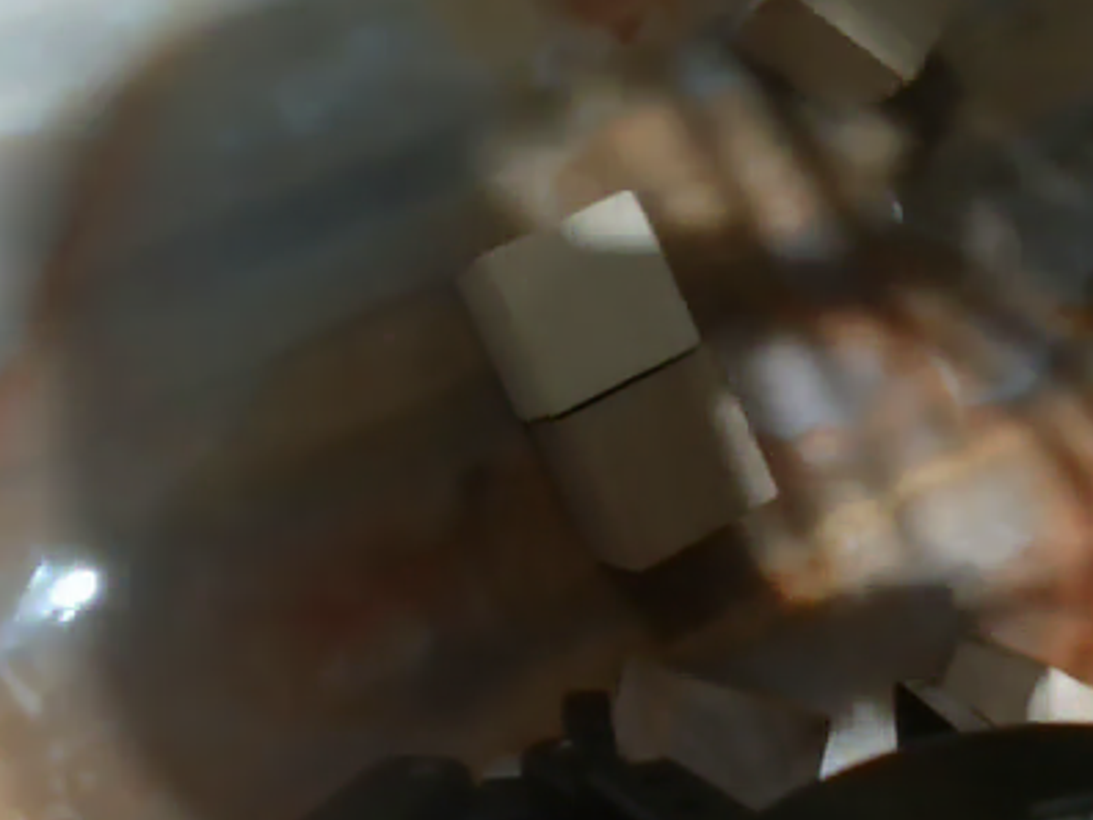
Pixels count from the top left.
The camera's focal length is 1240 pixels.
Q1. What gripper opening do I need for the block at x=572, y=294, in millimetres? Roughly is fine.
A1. 36 millimeters

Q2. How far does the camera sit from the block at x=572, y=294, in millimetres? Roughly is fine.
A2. 212 millimeters

